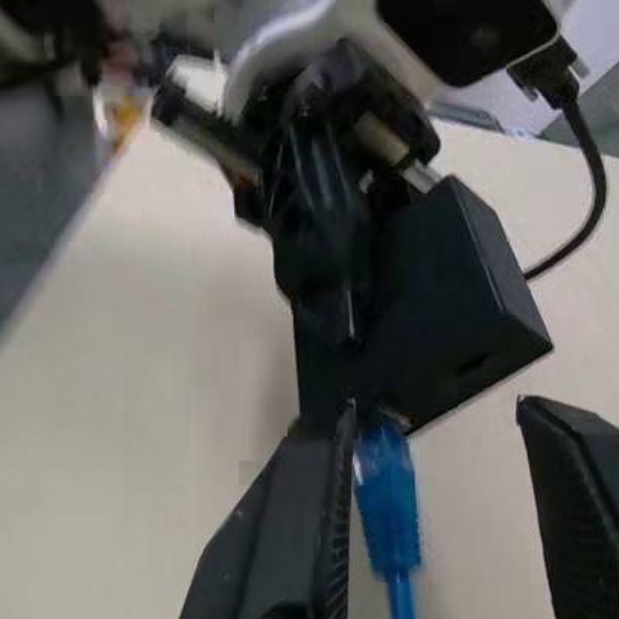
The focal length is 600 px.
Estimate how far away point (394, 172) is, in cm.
17.5
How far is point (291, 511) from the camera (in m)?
0.068
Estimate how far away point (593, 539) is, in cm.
6.8
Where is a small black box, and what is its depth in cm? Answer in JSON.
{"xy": [453, 324], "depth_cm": 12.8}
